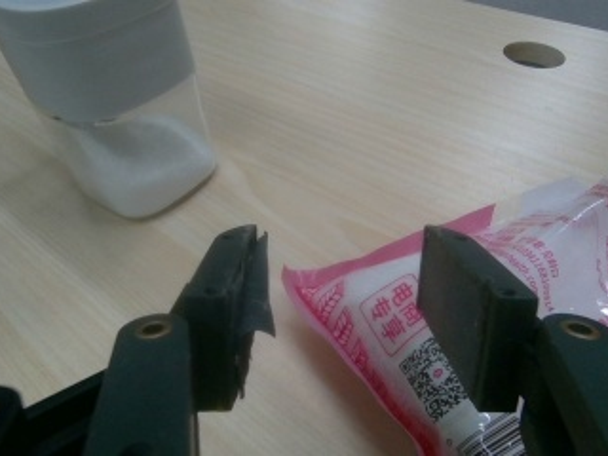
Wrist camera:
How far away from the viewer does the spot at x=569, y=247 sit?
14.1 cm.

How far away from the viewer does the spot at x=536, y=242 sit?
14.4 cm.

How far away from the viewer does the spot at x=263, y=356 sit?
17.9 cm.

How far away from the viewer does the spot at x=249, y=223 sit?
23.1 cm.

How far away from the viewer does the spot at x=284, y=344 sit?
18.2 cm.

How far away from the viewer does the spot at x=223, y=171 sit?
26.1 cm.

